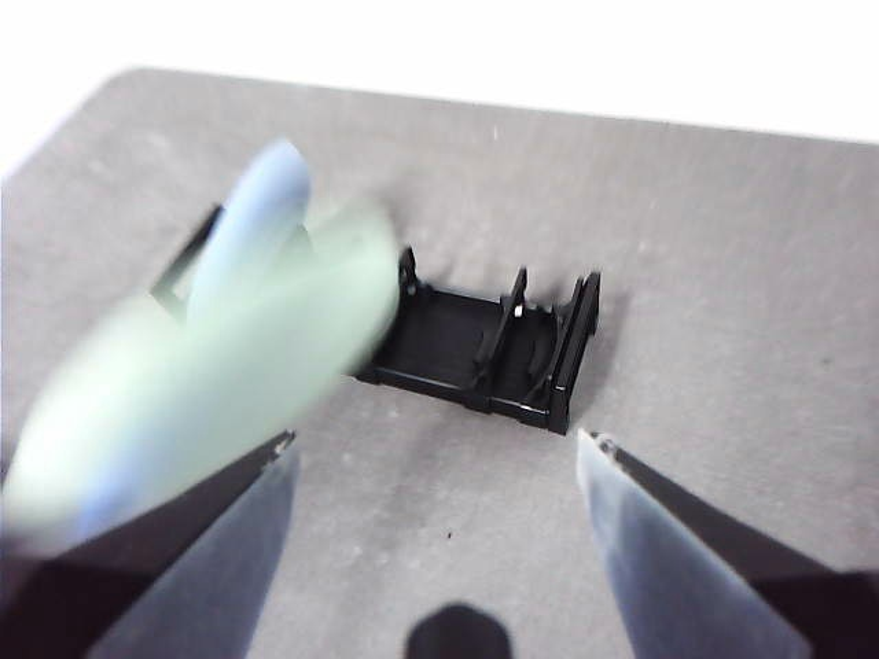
Checking: how far is the rack seen at [495, 345] from my camera right now (millimetres)? Format: JSON
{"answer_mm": 518}

Is the rack seen at [495, 345] on the gripper's right or left side? Format: JSON
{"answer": "right"}

Does the blue plate seen at [263, 221] appear on the right-hand side relative to the gripper? Format: JSON
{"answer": false}

Ignoring left-right and up-down, how far ahead of the fingers along the gripper's axis is the blue plate seen at [263, 221] (millimetres)? Format: JSON
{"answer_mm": 395}

